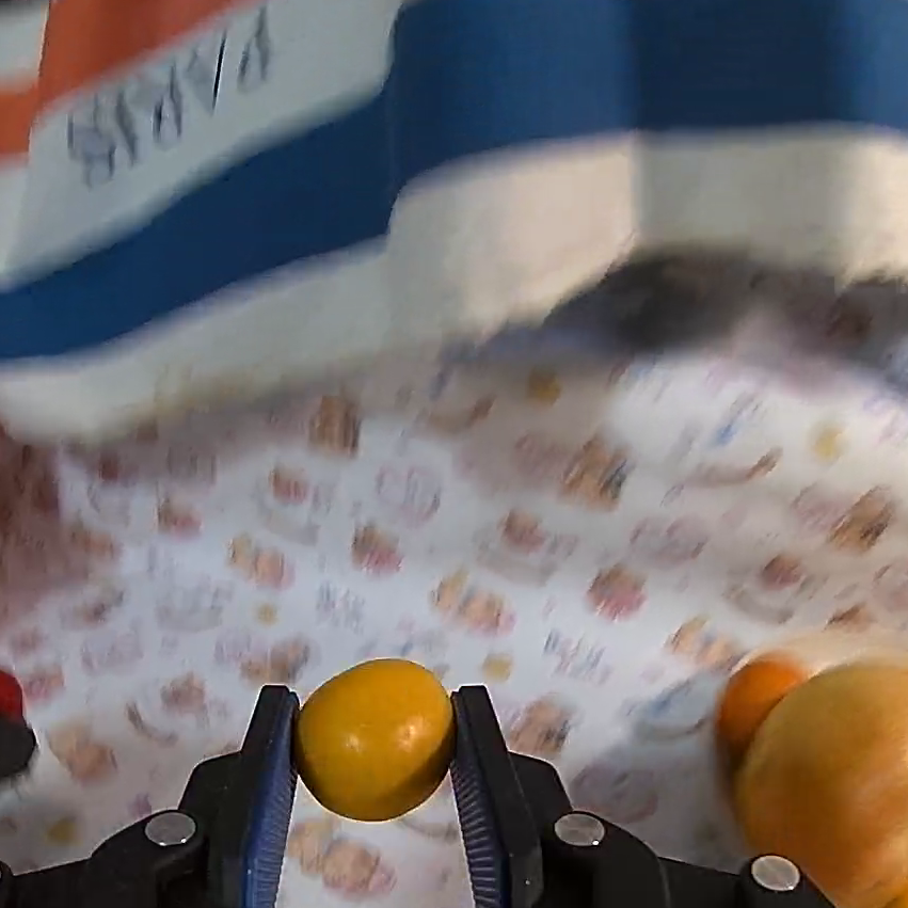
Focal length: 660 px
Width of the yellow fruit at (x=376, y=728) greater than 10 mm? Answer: yes
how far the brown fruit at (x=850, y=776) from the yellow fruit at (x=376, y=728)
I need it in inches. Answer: 5.6 in
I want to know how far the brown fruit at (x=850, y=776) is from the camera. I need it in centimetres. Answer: 14.0 cm
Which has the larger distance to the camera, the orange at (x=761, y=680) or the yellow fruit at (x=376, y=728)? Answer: the orange
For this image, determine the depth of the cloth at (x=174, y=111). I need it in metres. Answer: 0.257 m
